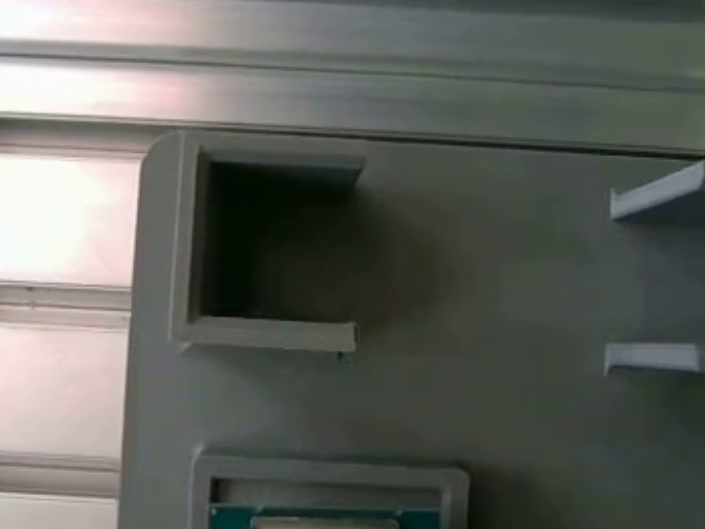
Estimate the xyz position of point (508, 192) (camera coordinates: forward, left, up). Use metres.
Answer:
(0.188, -0.035, 0.016)

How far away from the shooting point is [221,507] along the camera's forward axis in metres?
0.155

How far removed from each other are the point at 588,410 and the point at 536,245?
1.54 inches

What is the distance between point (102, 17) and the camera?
18.9cm

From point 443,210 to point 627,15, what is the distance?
6.8cm

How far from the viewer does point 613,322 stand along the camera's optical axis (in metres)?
0.187

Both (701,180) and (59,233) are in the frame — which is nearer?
(701,180)

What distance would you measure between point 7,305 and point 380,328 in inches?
3.51

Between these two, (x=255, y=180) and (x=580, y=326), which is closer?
(x=255, y=180)

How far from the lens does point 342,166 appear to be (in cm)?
14.6

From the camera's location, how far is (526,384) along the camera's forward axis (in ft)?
0.605

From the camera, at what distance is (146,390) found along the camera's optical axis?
17.6cm

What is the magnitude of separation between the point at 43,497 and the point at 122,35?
111 mm

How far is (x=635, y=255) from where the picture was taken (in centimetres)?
18.9

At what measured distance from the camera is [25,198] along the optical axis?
184 millimetres

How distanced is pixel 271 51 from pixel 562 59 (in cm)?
7.0

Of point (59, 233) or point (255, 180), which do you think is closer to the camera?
point (255, 180)

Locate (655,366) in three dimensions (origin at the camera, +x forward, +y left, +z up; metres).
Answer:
(0.162, -0.059, -0.020)

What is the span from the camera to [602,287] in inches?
7.40

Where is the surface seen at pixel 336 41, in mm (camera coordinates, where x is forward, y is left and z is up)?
(194, 4, 53)
